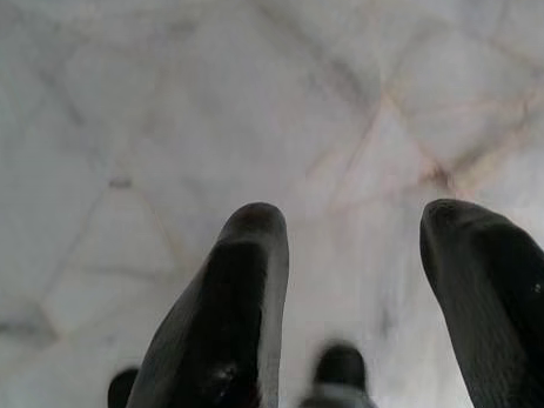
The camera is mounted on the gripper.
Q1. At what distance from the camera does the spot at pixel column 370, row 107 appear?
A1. 680 mm

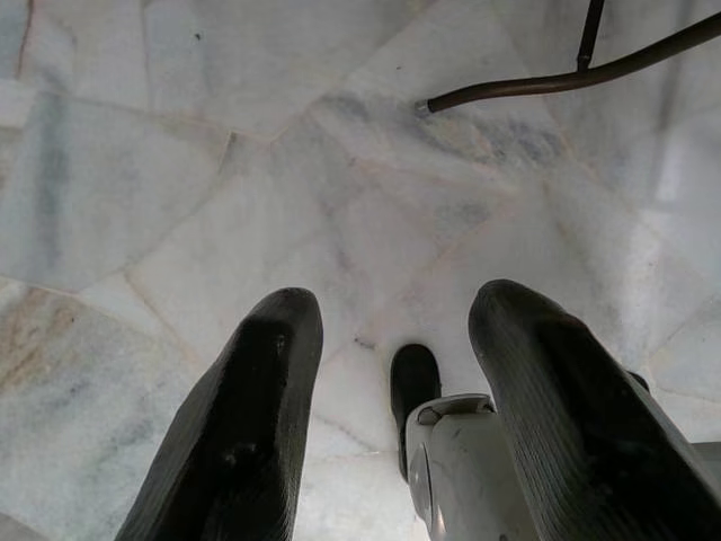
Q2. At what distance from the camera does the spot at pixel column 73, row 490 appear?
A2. 677 mm

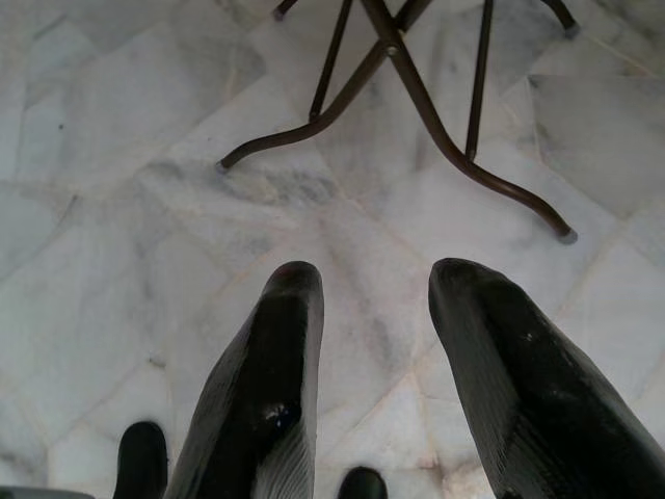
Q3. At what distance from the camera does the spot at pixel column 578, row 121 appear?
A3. 820 mm

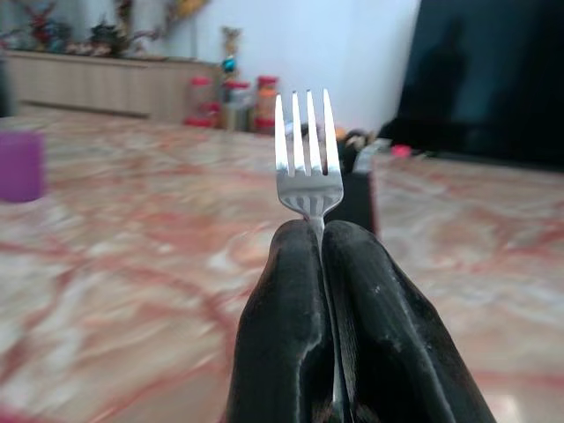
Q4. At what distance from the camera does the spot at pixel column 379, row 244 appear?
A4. 80 mm

